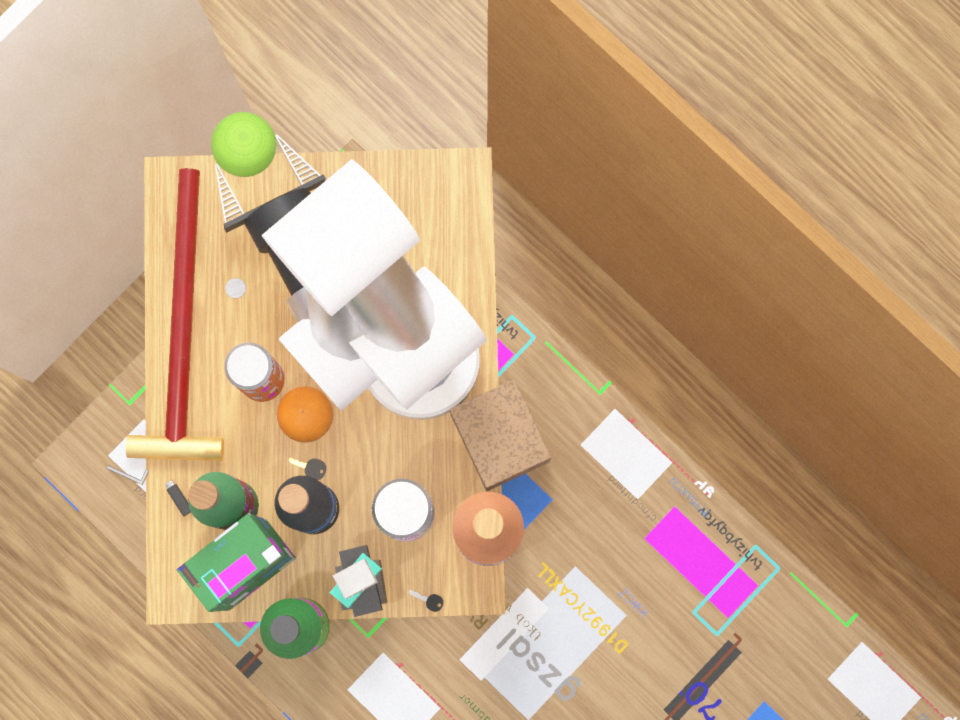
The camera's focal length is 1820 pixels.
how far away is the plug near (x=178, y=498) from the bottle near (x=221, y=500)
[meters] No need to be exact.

Close to 0.2 metres.

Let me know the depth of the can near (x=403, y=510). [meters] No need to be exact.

The can near (x=403, y=510) sits about 2.0 metres away.

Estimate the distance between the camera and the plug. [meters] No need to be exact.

Roughly 2.1 metres.

